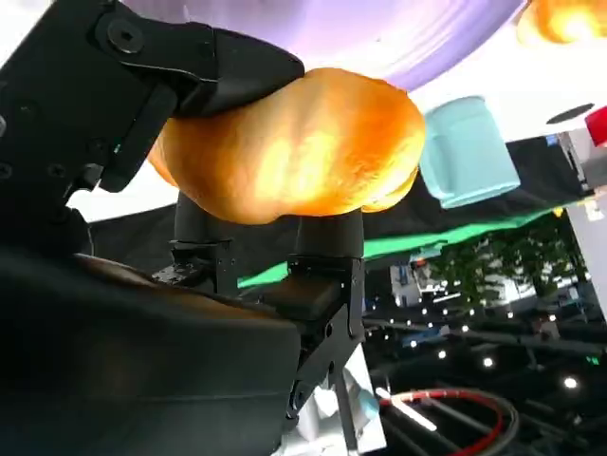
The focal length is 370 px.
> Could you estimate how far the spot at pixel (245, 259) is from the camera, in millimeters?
826 millimeters.
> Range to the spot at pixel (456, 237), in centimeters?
100.8 centimeters.
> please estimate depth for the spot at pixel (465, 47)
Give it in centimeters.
22.0 centimeters.
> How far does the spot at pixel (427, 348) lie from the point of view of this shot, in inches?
197.5 inches.
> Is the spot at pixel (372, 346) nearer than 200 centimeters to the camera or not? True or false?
False.
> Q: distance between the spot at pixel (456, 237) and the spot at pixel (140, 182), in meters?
0.860 meters.
